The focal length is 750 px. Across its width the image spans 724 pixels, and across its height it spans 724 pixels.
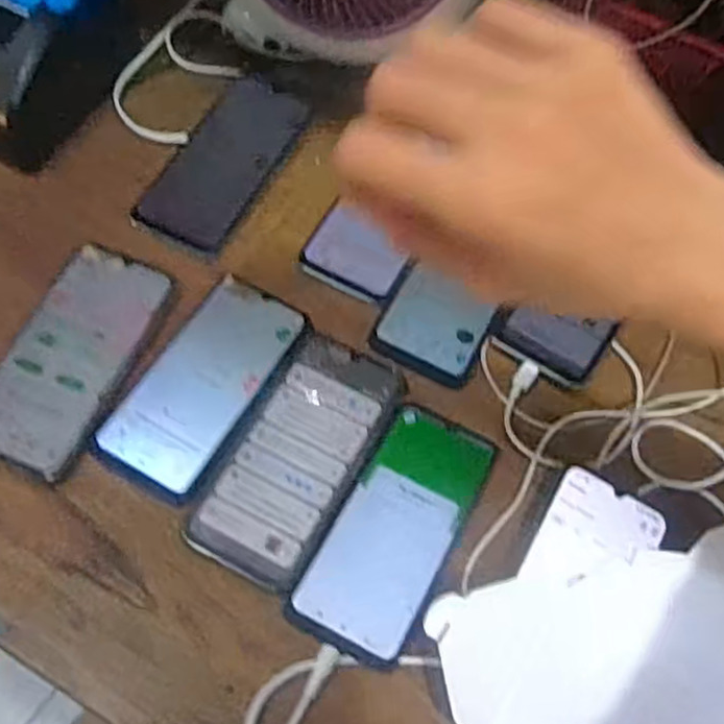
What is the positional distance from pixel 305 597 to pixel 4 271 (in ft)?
1.07

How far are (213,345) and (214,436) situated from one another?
0.219ft

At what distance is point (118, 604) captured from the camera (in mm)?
452

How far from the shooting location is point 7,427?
0.49 m

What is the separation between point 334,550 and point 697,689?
23.3 centimetres

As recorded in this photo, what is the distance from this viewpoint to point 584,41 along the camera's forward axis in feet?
0.74

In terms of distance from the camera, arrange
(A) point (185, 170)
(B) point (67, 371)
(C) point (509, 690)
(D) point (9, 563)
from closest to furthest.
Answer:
(C) point (509, 690), (D) point (9, 563), (B) point (67, 371), (A) point (185, 170)

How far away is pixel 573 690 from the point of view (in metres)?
0.43

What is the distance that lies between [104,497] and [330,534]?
0.479 feet

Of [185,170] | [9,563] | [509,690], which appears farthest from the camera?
[185,170]

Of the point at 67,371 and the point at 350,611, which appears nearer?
the point at 350,611

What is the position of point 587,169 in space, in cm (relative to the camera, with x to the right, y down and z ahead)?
(6.4, -5.5, 21.7)

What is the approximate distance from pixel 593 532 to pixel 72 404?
34.6 centimetres

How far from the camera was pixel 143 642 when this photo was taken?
445 millimetres

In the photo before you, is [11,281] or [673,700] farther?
[11,281]

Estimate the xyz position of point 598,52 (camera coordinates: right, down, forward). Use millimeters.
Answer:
(70, -91, 227)

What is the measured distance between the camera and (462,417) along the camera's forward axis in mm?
516

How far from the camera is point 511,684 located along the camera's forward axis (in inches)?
16.42

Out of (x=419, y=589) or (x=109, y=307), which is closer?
(x=419, y=589)

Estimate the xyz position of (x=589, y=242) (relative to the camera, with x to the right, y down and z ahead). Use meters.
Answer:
(0.067, -0.035, 0.223)

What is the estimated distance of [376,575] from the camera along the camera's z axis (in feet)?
1.49

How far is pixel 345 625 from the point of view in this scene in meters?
0.44

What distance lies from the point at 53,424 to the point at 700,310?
0.40 metres
